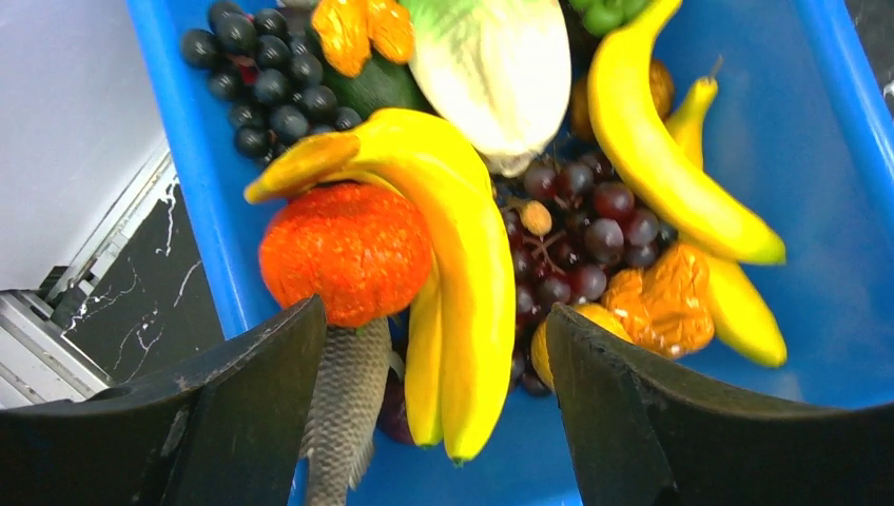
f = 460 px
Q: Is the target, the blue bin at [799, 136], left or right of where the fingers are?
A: right
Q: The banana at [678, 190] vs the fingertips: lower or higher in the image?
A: higher
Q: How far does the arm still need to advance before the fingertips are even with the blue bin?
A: 105 millimetres
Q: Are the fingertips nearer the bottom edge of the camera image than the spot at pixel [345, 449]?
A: no
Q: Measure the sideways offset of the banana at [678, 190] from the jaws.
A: right 129 millimetres
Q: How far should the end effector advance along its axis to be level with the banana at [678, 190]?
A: 102 millimetres
